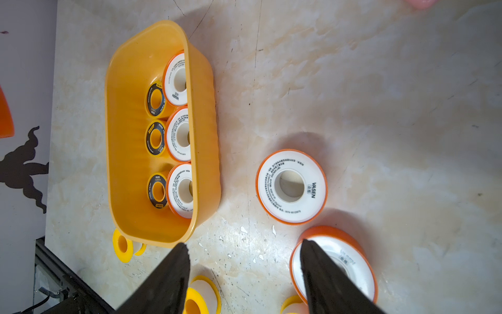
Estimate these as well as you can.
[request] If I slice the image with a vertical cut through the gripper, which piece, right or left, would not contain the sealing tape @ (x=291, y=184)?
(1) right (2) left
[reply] (2)
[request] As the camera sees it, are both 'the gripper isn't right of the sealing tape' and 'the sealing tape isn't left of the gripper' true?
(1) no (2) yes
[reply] (2)
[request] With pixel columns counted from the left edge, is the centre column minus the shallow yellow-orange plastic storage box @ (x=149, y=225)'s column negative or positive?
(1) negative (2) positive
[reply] (2)
